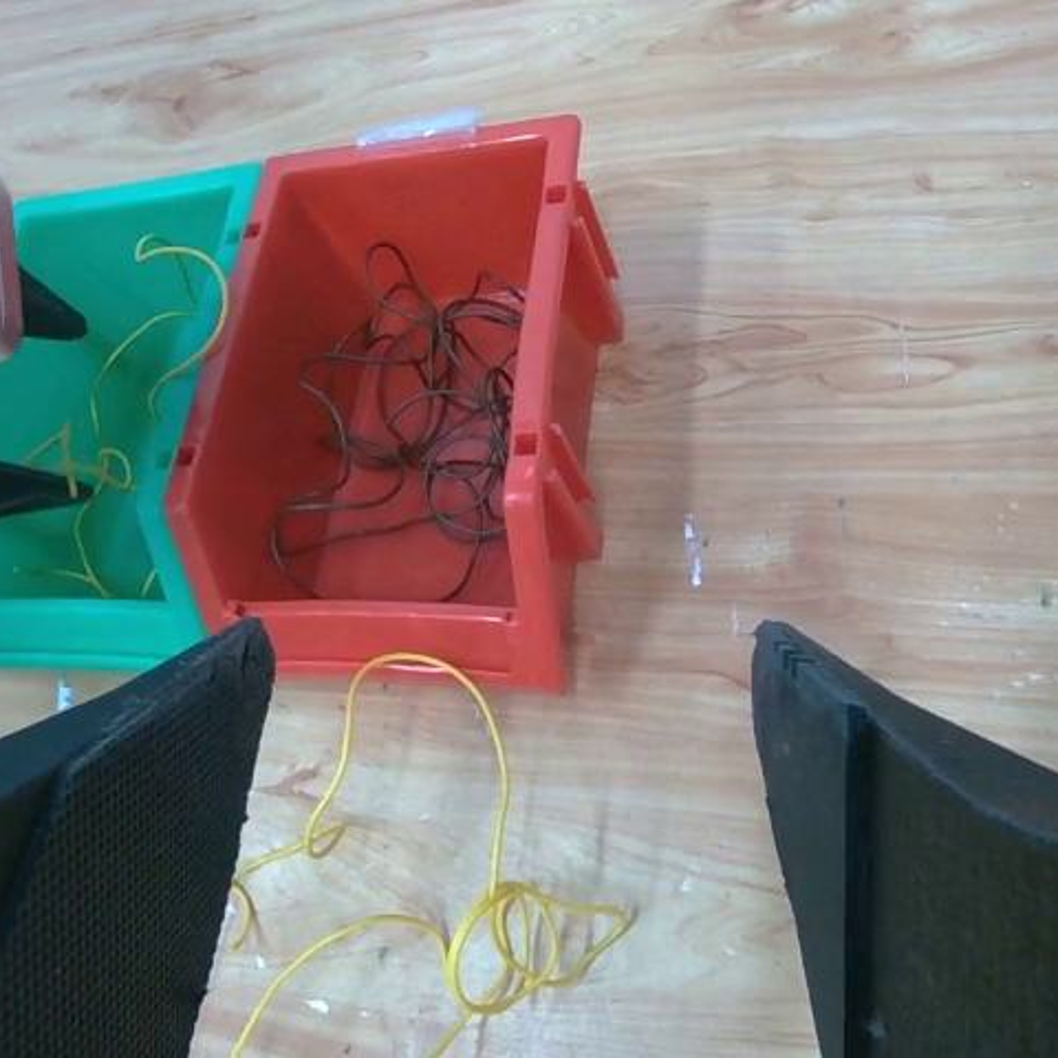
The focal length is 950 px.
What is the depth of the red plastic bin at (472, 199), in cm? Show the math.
Actual size ≈ 17.3 cm
Edge pixels: (372, 654), (420, 141)
Size in the image = √((420 - 372)² + (654 - 141)²) = 515 px
Depth = focal length × actual size / size in the image = 950 × 17.3 / 515 = 31.9 cm
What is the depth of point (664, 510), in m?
0.327
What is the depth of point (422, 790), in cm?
31.3
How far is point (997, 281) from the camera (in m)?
0.325
